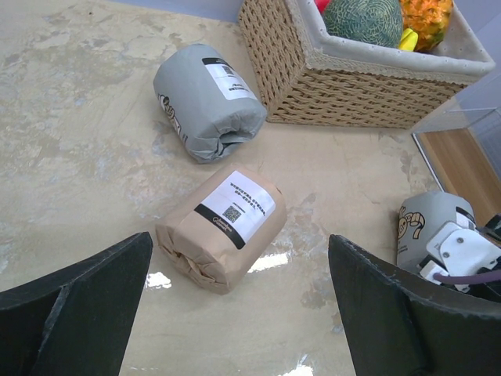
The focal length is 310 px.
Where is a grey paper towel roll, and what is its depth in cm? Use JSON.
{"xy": [216, 113], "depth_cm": 35.8}
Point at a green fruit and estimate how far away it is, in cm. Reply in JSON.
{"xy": [369, 21], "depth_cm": 39.6}
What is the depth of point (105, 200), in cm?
36.5
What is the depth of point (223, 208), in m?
0.302
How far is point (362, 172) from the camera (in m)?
0.546
